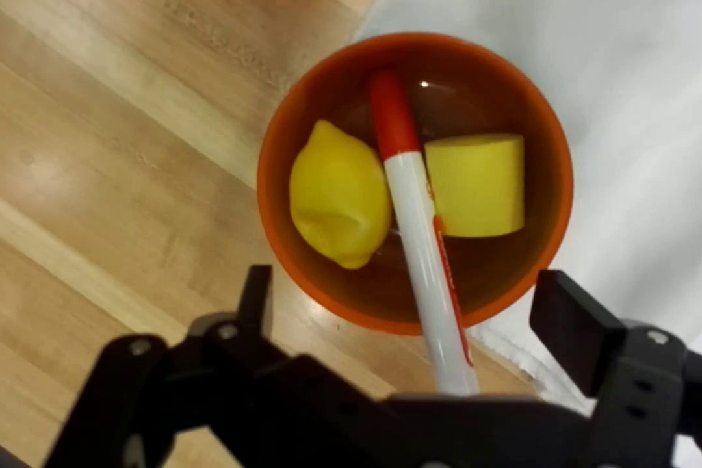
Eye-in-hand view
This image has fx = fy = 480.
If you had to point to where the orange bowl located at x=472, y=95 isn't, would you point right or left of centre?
left
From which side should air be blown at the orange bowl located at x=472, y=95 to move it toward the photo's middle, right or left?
right
